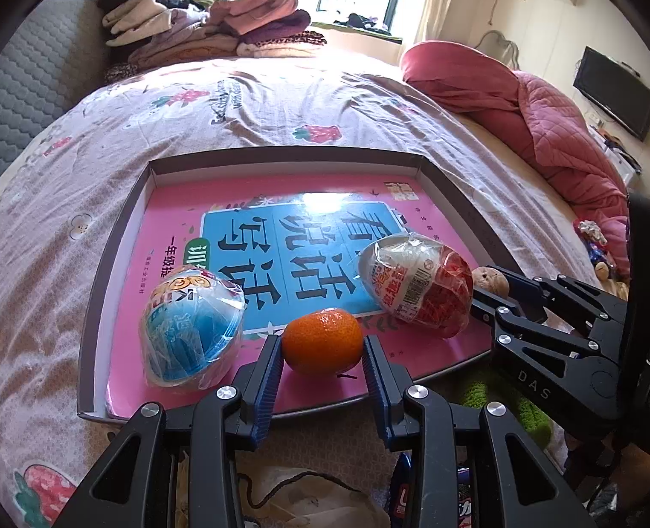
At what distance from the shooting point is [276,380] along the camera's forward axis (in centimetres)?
9.7

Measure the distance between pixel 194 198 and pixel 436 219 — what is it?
0.758 ft

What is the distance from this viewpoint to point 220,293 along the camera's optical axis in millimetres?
106

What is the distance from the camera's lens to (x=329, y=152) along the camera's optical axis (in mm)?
254

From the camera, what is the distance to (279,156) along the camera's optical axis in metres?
0.241

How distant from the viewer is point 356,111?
408 millimetres

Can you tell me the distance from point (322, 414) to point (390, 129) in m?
0.423

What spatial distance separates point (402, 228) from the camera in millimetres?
226

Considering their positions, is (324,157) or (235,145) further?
(235,145)

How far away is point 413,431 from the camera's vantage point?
61 mm

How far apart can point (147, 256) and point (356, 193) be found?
0.193 meters

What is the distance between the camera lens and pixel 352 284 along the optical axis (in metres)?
0.176

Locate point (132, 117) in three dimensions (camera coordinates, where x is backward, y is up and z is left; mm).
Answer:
(-311, 259, 333)

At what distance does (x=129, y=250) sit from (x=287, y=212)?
13.3 centimetres

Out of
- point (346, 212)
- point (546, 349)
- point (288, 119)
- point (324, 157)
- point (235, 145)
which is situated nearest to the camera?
point (546, 349)

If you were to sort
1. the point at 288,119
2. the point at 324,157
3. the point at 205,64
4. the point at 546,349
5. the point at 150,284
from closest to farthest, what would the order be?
1. the point at 546,349
2. the point at 150,284
3. the point at 324,157
4. the point at 288,119
5. the point at 205,64

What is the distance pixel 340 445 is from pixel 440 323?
86 mm

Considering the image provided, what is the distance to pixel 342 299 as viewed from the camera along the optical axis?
16.7 centimetres

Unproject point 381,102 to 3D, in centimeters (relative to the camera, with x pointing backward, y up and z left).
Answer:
(-46.9, 34.1, -11.8)

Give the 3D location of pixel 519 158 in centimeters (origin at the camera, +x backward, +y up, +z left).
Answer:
(-53.4, 29.5, -53.0)

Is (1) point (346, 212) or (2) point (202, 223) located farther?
(1) point (346, 212)

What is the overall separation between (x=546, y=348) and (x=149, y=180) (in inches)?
12.88

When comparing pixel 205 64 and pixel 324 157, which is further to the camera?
pixel 205 64
